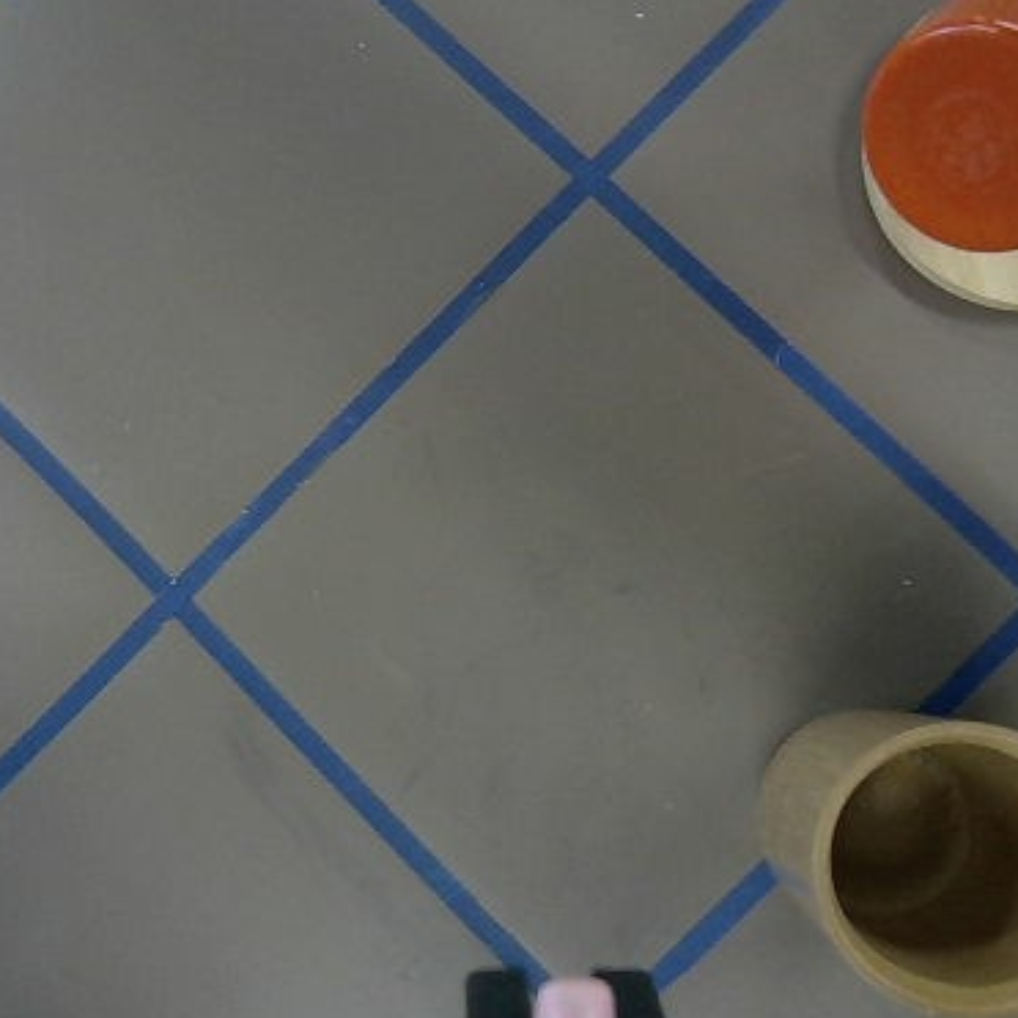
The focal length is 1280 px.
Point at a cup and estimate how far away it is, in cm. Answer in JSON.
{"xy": [948, 849], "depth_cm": 45.8}
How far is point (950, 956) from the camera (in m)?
0.39
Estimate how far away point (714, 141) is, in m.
0.50
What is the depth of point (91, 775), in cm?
50.8
